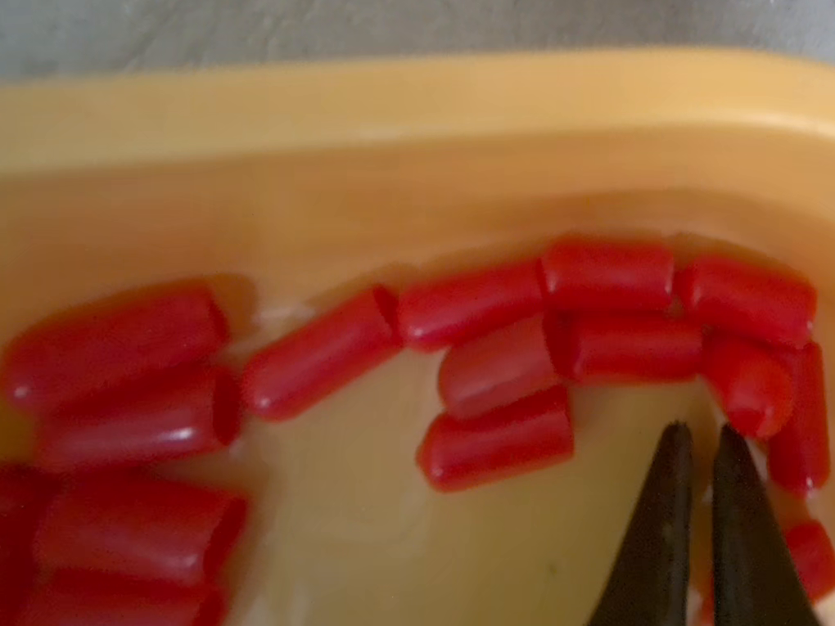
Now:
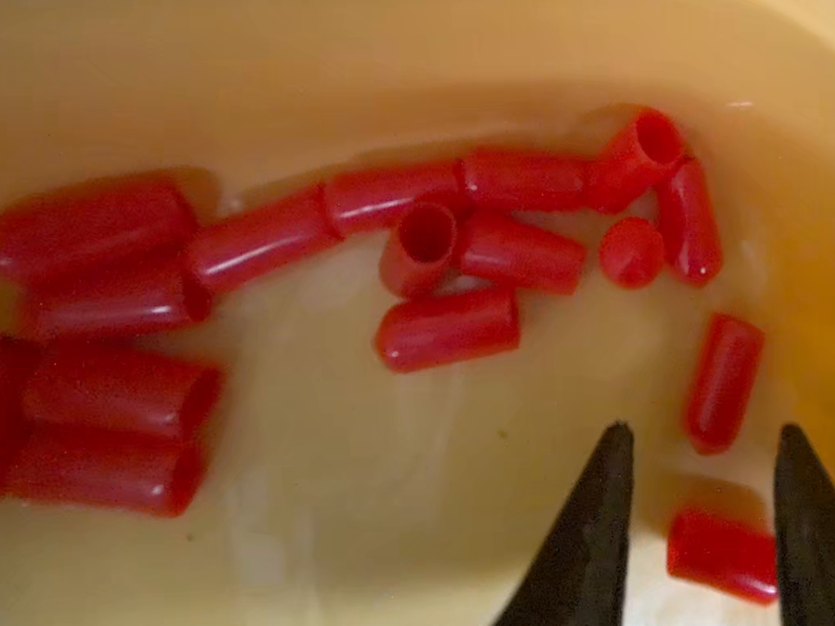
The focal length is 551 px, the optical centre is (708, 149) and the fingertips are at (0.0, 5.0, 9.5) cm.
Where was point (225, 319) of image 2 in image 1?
[255, 435]
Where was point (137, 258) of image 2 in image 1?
[164, 377]
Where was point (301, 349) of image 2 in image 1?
[337, 464]
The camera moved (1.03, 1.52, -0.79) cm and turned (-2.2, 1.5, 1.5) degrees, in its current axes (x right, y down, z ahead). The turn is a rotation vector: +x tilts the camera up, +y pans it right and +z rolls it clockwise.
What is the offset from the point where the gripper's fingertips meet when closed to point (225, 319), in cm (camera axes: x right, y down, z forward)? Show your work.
In image 1: (255, 435)
Lens distortion: small
Without the rotation = (255, 435) rotated by (2.2, -1.5, -1.5) degrees = (247, 426)
Shift in y = 426 − 319 = 107 px
Pixels from centre = 426 − 149 = 277 px
Depth = (focal length × move down − pixels from centre × move ahead) / shift = (551 × 1.52 − 277 × (-0.79)) / 107 = (837.52 − (-218.83)) / 107 = 1056.35 / 107 = 9.9 cm
Right of the camera ≈ -8.7 cm
Down from the camera ≈ 2.9 cm
From the fingertips = (right, down, depth) − fingertips = (-8.7, 2.9, 9.9) − (0.0, 5.0, 9.5) = (-8.7, -2.1, 0.4) cm
Would closing now pinch that exact spot? no
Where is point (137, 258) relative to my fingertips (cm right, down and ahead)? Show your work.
In image 1: (164, 377)
Lens distortion: small
Without the rotation = (164, 377) rotated by (2.2, -1.5, -1.5) degrees = (150, 373)
Shift in y = 373 − 258 = 115 px
Pixels from centre = 373 − 149 = 224 px
Depth = (focal length × move down − pixels from centre × move ahead) / shift = (551 × 1.52 − 224 × (-0.79)) / 115 = (837.52 − (-176.96)) / 115 = 1014.48 / 115 = 8.8 cm
Right of the camera ≈ -9.1 cm
Down from the camera ≈ 1.6 cm
From the fingertips = (right, down, depth) − fingertips = (-9.1, 1.6, 8.8) − (0.0, 5.0, 9.5) = (-9.1, -3.4, -0.7) cm
Would closing now pinch that exact spot? no
